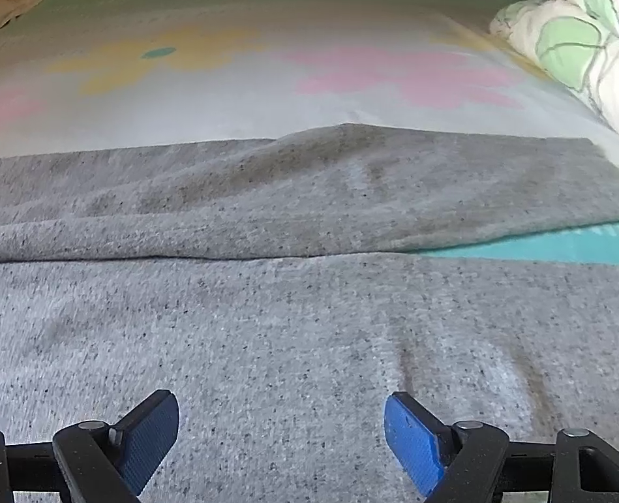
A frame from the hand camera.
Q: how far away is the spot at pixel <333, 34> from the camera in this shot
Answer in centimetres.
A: 69.5 centimetres
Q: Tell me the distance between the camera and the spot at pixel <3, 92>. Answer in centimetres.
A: 56.7 centimetres
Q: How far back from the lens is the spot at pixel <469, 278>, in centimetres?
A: 28.3 centimetres
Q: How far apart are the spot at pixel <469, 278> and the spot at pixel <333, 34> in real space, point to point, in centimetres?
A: 54.1 centimetres
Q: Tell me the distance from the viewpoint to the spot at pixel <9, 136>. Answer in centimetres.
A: 46.1 centimetres
